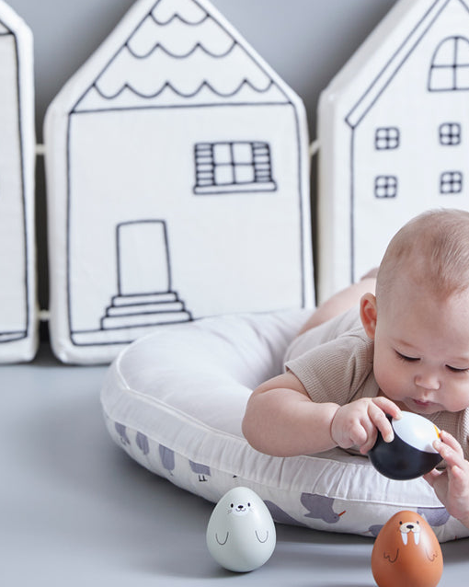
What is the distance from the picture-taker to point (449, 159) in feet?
5.21

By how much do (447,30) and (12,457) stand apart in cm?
94

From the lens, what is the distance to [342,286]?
1.59 m

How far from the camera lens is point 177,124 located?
59.9 inches

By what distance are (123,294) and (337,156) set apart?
409mm

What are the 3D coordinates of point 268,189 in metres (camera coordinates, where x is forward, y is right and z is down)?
(1.55, 0.05, -0.17)

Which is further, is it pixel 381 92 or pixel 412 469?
pixel 381 92

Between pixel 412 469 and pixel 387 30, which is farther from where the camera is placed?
pixel 387 30

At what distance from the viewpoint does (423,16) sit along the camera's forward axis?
1.53 m

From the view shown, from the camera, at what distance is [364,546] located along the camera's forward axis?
1.00 meters

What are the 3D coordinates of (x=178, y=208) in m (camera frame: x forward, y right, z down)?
(1.54, -0.09, -0.14)

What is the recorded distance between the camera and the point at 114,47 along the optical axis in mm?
1490

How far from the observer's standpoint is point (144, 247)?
1.53m

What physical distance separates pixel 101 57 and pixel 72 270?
0.34 m

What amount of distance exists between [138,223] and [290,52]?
1.27ft

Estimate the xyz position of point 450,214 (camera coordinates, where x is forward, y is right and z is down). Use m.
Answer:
(0.91, 0.21, -0.08)

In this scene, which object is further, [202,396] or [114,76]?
[114,76]

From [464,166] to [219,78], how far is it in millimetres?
434

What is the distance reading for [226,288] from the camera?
5.12 ft

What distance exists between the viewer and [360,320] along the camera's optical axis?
1079mm

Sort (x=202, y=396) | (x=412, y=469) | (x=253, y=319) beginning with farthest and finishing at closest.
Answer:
(x=253, y=319), (x=202, y=396), (x=412, y=469)

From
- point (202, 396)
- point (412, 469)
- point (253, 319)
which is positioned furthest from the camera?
point (253, 319)

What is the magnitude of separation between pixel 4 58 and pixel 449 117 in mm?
722
